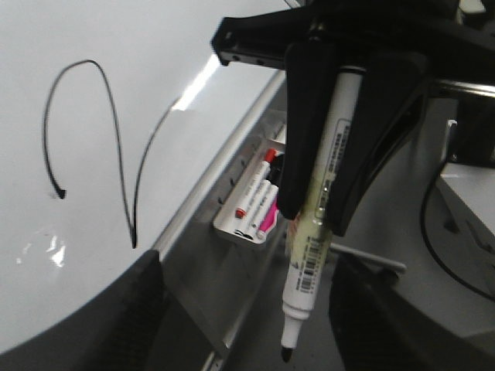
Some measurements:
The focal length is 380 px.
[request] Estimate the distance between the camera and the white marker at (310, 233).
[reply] The camera sees the white marker at (310, 233) at a depth of 16.1 cm.
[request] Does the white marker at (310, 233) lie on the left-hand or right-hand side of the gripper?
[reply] To line up with the white marker at (310, 233), the gripper must shift right.
